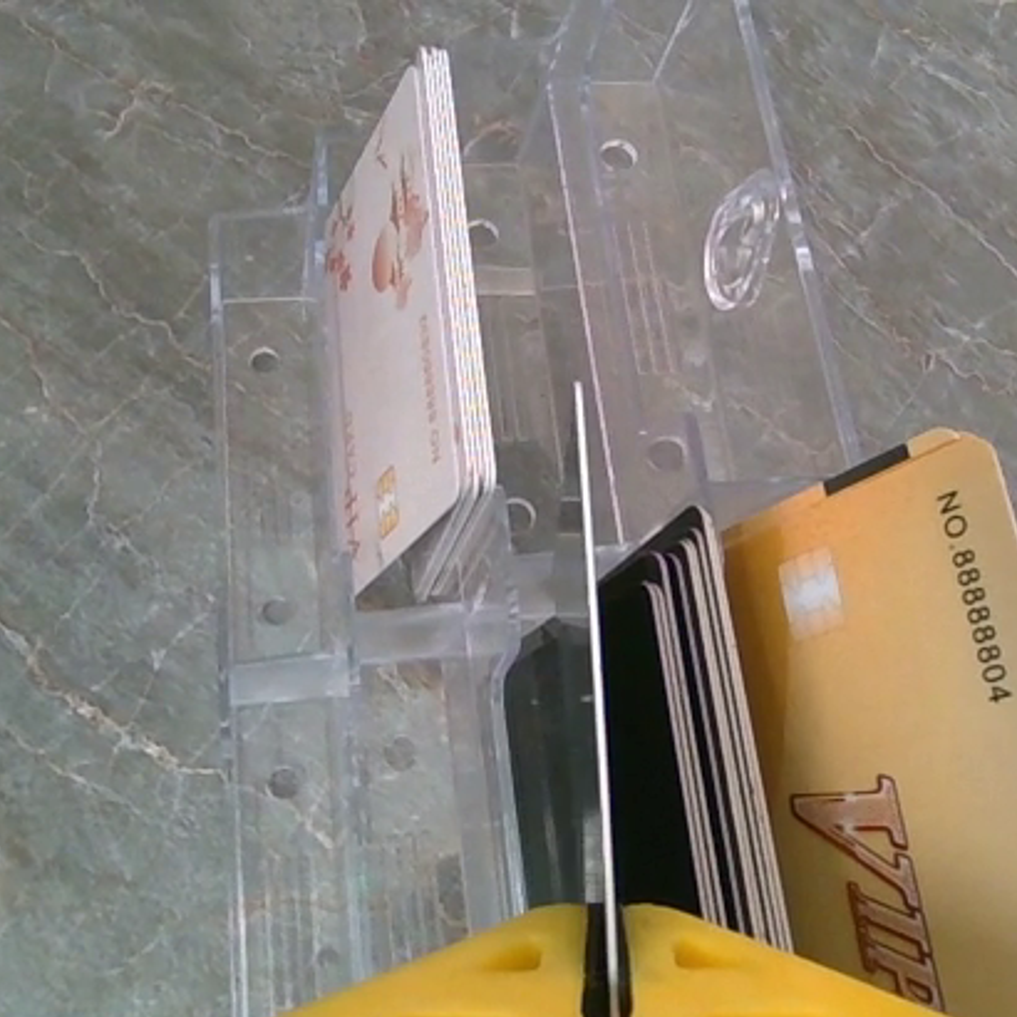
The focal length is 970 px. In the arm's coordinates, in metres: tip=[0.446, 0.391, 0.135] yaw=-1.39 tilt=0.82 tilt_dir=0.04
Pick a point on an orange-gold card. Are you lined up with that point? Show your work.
Orange-gold card: at (943, 861)
Where the gripper would land, going straight down: (527, 950)
Gap right in the picture ≈ 0.041 m
Gap up in the picture ≈ 0.010 m
Picture right, in the arm's axes = (cos(yaw), sin(yaw)) = (cos(-1.39), sin(-1.39)) = (0.180, -0.984)
Picture up, in the arm's axes = (-sin(yaw), cos(yaw)) = (0.984, 0.180)
Move = gap right × picture right + gap up × picture up = 0.041 × (0.180, -0.984) + 0.010 × (0.984, 0.180) = (0.017, -0.039) m
New position = tip + move = (0.446, 0.391) + (0.017, -0.039) = (0.463, 0.352) m
Distance to move = √(0.017² + (-0.039)²) = 0.043 m
Lined up (within 0.02 m)? 0.043 ≥ 0.02, so no
